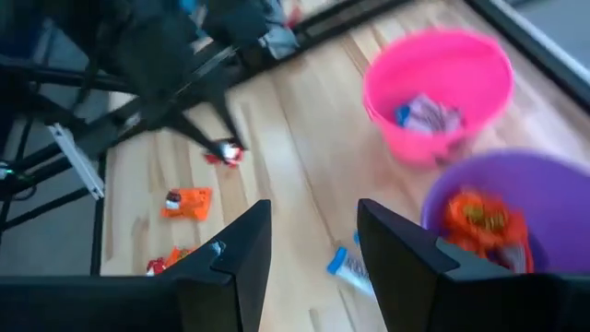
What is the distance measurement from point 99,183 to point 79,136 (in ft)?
1.334

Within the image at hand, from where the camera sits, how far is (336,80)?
51.0 cm

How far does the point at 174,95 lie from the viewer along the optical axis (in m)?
0.242

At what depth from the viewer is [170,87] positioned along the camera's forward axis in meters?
0.238

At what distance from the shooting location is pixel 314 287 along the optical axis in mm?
375

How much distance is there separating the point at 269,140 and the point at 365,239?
0.409 meters

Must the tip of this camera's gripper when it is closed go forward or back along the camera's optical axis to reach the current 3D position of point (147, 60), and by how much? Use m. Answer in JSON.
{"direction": "forward", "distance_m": 0.113}

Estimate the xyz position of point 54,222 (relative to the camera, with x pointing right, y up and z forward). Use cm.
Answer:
(-145.3, -35.2, 181.2)

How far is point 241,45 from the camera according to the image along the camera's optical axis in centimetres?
25.3

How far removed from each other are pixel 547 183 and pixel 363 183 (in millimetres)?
197

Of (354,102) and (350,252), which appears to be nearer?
(350,252)

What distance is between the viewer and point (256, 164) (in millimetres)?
485

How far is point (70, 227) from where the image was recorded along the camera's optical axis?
1753 mm

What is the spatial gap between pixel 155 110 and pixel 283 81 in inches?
13.41

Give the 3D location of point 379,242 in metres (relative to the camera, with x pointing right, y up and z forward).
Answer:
(0.025, -0.022, 0.087)

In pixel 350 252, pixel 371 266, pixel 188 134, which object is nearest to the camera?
pixel 371 266

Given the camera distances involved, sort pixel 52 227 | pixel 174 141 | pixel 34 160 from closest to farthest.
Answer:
pixel 174 141
pixel 34 160
pixel 52 227

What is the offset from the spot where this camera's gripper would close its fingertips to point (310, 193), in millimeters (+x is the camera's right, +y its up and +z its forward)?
(14, -22, 324)

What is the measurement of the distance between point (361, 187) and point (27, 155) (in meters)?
0.744

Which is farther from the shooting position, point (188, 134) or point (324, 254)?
point (324, 254)

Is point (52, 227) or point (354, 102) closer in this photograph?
point (354, 102)

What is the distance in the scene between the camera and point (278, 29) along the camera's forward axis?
562 mm

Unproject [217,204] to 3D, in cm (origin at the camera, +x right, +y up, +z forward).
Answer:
(-12.0, -6.2, 47.5)

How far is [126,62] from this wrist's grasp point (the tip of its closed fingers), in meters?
0.203

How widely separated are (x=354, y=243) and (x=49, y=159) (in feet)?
2.231

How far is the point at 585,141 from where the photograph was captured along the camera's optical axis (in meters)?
0.350

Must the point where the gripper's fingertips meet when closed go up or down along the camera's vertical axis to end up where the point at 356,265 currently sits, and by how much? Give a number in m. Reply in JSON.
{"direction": "down", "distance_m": 0.103}
